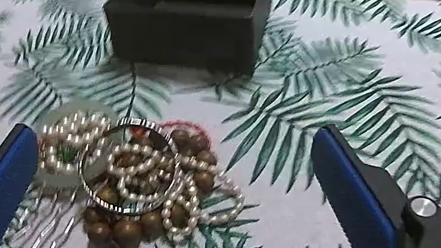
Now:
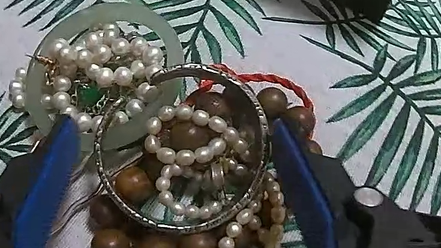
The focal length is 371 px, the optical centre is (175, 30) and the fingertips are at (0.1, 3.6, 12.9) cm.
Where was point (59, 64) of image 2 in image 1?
[46, 140]
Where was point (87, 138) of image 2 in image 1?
[73, 177]
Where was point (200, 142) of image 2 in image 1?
[138, 162]
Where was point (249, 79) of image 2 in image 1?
[163, 126]
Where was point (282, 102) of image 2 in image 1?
[186, 135]
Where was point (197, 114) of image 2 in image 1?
[133, 147]
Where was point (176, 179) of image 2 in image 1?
[130, 188]
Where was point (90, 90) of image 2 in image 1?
[69, 152]
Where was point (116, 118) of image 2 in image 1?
[87, 161]
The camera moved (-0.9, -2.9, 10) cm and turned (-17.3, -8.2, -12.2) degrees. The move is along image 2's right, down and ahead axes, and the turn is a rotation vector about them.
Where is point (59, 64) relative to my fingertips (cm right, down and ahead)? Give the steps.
In image 1: (46, 140)
Lens distortion: too large to triangulate
Estimated depth: about 15.5 cm
Right of the camera: about -5.0 cm
Down from the camera: about 1.5 cm
From the fingertips = (right, down, depth) - fingertips = (-5.0, 1.5, 15.5) - (0.1, 3.6, 12.9) = (-5.1, -2.1, 2.6) cm
Between the fingers? no
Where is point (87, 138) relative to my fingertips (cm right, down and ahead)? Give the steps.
In image 1: (73, 177)
Lens distortion: too large to triangulate
Estimated depth: about 13.5 cm
Right of the camera: about -3.3 cm
Down from the camera: about 4.1 cm
From the fingertips = (right, down, depth) - fingertips = (-3.3, 4.1, 13.5) - (0.1, 3.6, 12.9) = (-3.4, 0.5, 0.6) cm
Between the fingers? maybe
